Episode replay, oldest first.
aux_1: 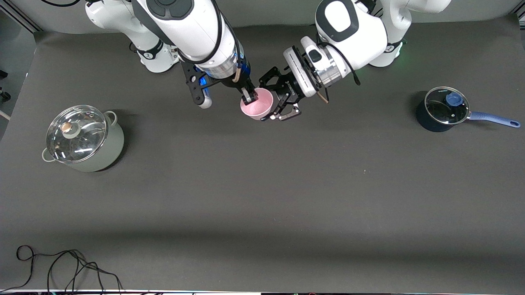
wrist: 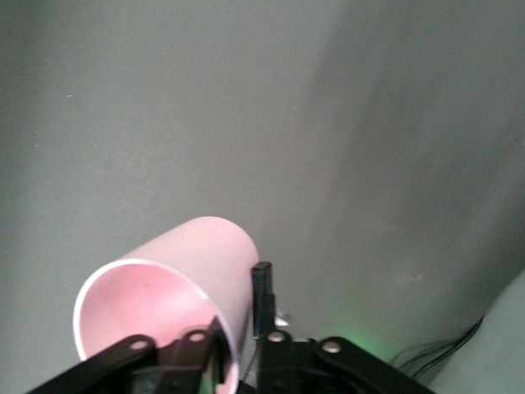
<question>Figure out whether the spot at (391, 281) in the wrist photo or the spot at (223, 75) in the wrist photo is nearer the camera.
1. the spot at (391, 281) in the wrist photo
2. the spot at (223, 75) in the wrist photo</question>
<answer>2</answer>
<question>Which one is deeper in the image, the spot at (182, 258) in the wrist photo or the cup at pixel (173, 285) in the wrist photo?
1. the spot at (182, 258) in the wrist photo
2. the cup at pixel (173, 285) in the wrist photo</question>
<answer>2</answer>
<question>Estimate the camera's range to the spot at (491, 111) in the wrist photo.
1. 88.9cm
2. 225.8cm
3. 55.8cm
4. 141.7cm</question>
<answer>3</answer>
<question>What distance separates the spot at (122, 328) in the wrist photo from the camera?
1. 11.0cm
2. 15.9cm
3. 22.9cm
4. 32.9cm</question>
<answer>2</answer>
